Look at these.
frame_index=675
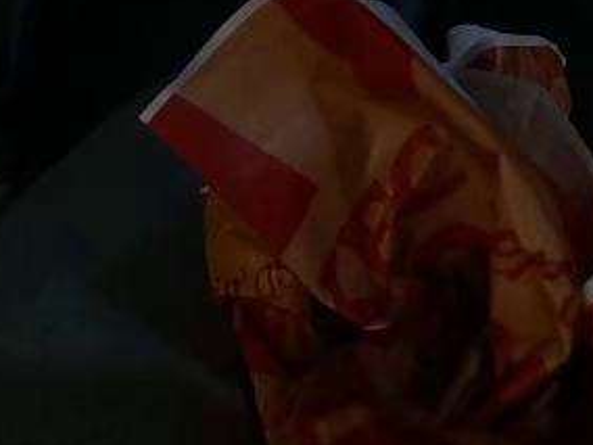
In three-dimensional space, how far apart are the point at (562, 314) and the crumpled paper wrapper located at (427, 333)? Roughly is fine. 1 cm.
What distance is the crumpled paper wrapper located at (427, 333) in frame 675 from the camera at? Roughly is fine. 7 cm.
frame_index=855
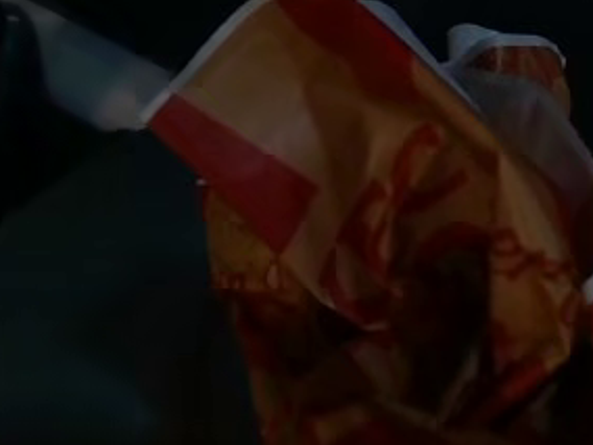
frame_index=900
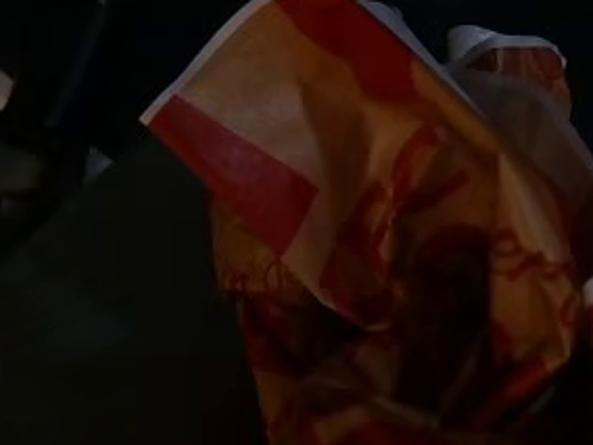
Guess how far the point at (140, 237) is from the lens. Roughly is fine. 18 cm.
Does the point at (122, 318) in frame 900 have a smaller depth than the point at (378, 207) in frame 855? No.
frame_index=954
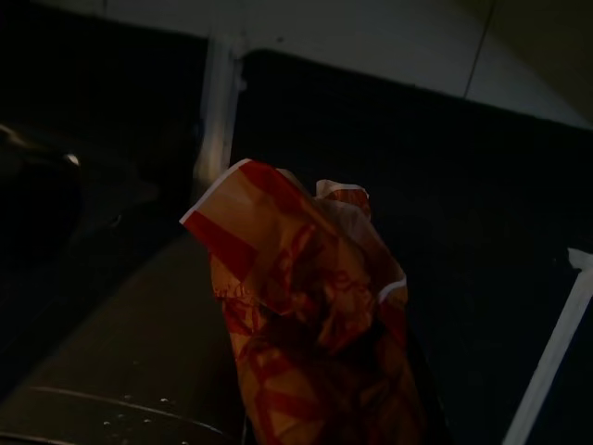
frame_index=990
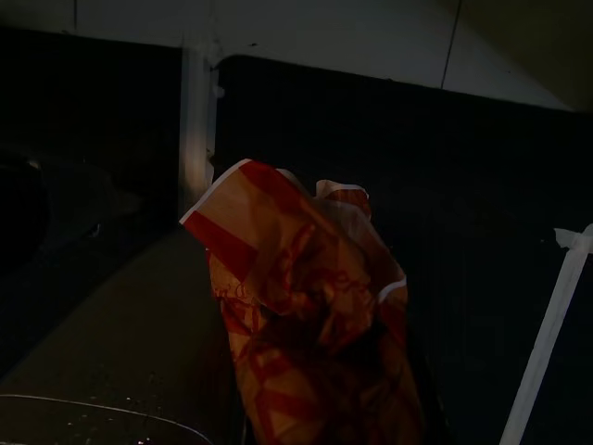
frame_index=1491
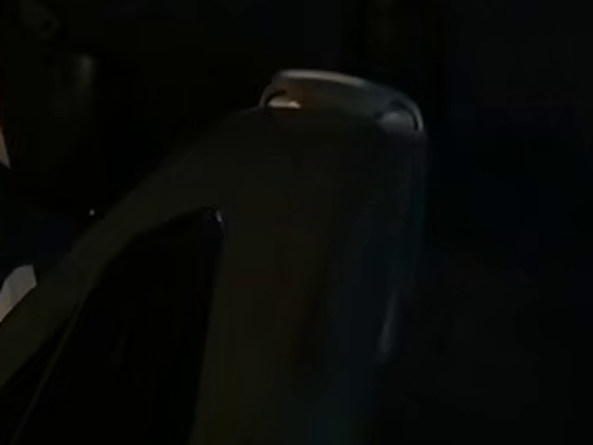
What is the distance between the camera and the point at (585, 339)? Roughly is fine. 61 cm.
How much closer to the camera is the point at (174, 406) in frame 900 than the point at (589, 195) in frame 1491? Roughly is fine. 45 cm.
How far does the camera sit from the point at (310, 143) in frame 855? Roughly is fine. 7 cm.
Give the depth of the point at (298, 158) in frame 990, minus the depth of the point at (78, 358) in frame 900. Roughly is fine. 42 cm.
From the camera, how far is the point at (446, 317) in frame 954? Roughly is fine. 59 cm.
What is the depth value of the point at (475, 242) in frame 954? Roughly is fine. 57 cm.
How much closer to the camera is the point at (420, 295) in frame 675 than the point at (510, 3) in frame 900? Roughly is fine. 48 cm.
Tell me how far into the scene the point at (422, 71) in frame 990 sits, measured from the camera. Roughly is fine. 56 cm.
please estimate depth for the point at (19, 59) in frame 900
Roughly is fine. 63 cm.
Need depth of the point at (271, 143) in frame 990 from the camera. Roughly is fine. 57 cm.
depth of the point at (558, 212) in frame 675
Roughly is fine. 7 cm.
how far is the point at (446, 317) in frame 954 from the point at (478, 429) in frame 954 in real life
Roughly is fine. 20 cm.
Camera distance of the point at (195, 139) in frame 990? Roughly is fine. 58 cm.
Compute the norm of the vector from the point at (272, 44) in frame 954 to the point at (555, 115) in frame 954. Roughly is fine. 43 cm.
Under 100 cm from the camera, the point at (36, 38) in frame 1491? Yes.
